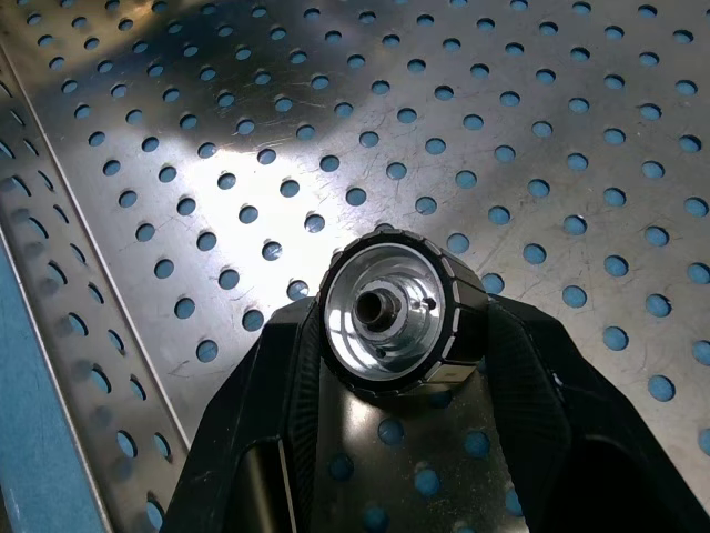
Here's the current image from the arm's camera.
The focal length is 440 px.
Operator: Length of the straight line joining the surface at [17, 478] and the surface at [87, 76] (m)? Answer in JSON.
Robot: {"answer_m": 0.136}
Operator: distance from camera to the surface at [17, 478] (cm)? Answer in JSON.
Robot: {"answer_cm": 10.8}
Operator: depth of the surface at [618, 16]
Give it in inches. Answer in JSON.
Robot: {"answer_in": 5.5}
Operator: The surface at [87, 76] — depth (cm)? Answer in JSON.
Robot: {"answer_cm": 16.0}
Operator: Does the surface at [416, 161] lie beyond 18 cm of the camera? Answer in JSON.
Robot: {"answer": false}
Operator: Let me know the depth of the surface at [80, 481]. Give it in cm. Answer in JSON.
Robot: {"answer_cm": 10.6}
